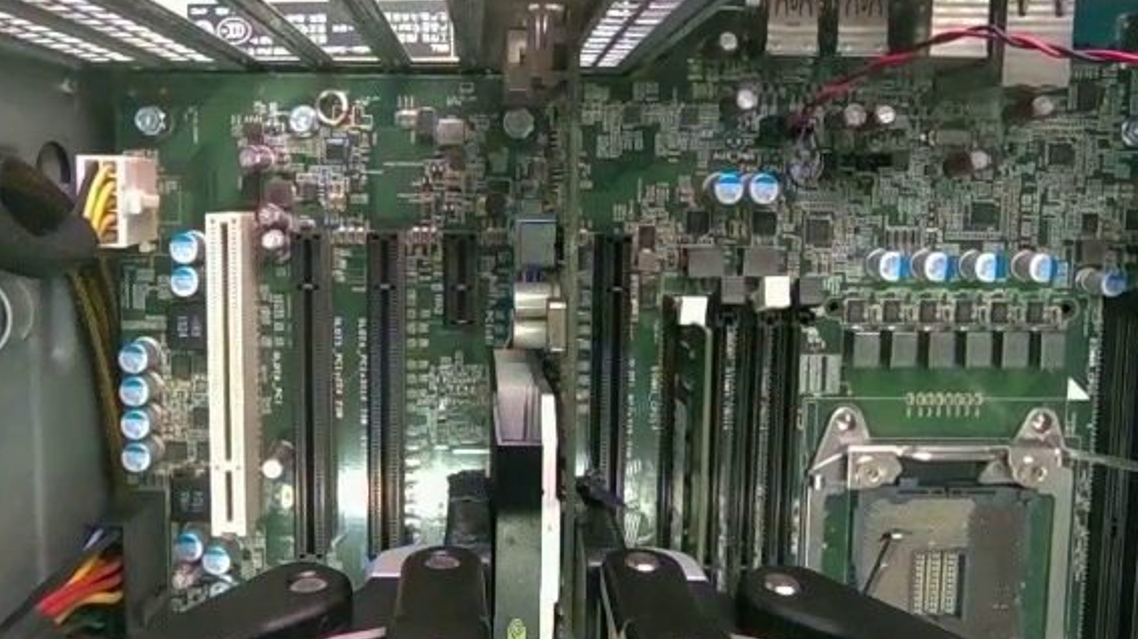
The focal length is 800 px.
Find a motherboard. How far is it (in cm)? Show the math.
Pixel: (830, 355)
Endpoints: (124, 314), (1097, 373)
Size in the image = sqrt((1097 - 124)^2 + (373 - 314)^2) = 975 px
Physical size ≈ 27.3 cm
Distance = focal length * physical size / size in the image = 800 * 27.3 / 975 = 22.4 cm
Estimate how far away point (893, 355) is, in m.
0.213
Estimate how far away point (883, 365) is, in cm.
22.0
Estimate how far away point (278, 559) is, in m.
0.224
